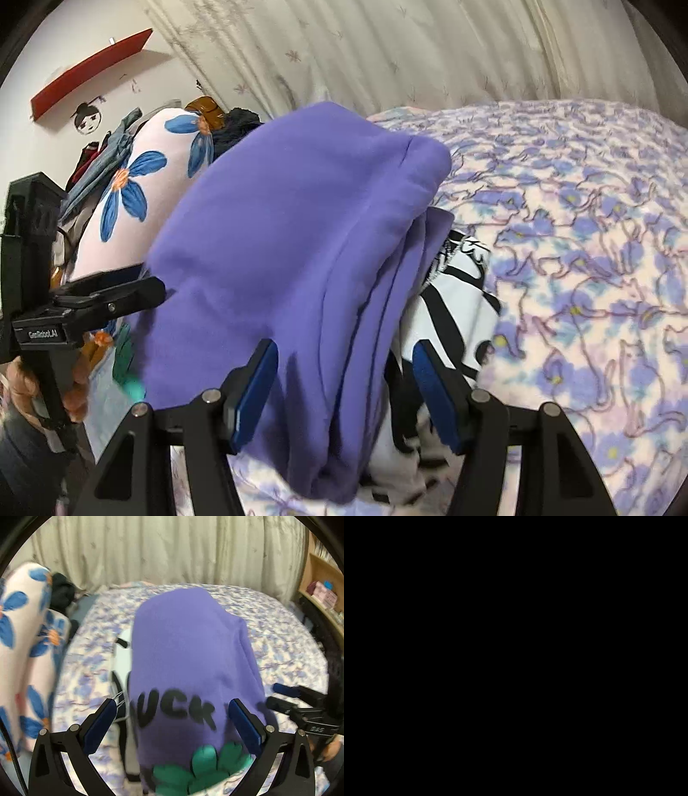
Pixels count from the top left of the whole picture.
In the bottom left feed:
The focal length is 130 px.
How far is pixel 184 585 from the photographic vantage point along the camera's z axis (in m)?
0.88

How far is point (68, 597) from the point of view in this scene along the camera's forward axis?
0.51 m

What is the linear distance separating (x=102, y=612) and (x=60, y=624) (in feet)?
0.86

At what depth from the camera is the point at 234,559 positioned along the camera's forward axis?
726 mm

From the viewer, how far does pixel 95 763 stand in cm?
21.3

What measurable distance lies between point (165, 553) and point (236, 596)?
577 mm

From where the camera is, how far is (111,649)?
447mm

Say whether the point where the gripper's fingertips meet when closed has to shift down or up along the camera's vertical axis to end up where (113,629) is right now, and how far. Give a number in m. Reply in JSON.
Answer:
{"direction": "up", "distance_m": 0.180}

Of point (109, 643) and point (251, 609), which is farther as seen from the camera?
point (251, 609)

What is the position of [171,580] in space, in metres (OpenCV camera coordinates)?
(0.000, -0.625, 0.876)

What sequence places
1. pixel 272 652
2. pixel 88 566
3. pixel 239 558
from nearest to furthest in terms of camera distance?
pixel 272 652 → pixel 88 566 → pixel 239 558

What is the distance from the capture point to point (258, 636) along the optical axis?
1.698ft

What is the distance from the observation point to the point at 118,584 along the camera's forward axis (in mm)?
828

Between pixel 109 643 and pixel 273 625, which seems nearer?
pixel 109 643

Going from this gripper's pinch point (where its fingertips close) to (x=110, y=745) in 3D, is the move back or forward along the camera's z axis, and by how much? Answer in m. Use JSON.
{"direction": "forward", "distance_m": 0.121}

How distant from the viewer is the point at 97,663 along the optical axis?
40.5cm

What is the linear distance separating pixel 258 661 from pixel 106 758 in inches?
23.41

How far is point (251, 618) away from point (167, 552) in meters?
0.71

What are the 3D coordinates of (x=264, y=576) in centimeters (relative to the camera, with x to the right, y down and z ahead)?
(80.8, -73.2, 74.1)

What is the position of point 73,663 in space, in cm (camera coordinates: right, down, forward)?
(-36.2, 0.5, 39.5)

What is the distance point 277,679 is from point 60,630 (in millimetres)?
922

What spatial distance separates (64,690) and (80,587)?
2.618ft

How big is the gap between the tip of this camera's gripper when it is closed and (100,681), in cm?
32.1

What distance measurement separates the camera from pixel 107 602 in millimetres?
709

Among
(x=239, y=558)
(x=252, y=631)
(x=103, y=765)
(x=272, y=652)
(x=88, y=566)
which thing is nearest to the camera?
(x=103, y=765)

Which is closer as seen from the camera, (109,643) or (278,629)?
(109,643)

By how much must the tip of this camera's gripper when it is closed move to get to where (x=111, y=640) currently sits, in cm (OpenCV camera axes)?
(-23.9, -12.1, 36.3)
